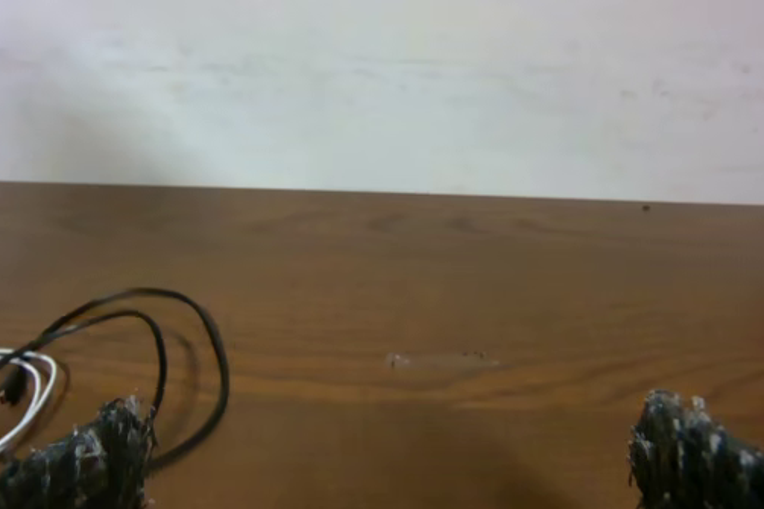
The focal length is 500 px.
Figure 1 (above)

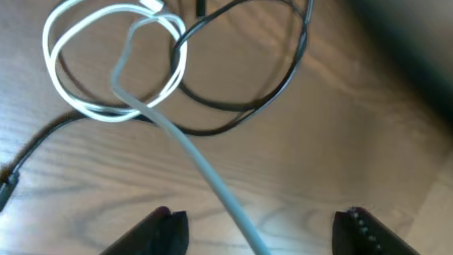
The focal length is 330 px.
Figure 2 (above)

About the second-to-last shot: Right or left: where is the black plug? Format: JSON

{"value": "left"}

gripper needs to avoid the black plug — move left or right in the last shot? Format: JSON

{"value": "right"}

